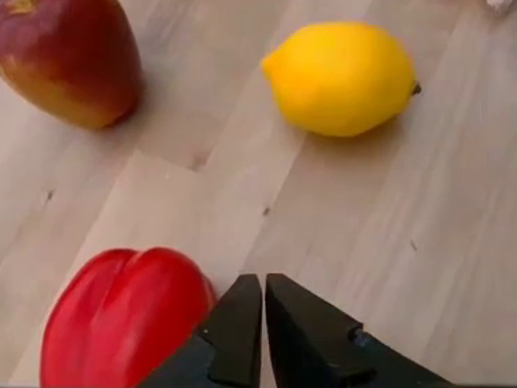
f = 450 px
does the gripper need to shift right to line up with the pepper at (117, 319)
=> No
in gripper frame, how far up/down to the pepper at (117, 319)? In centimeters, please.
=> 3.7 centimeters down
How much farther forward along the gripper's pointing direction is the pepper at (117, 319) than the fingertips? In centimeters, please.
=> 5.0 centimeters
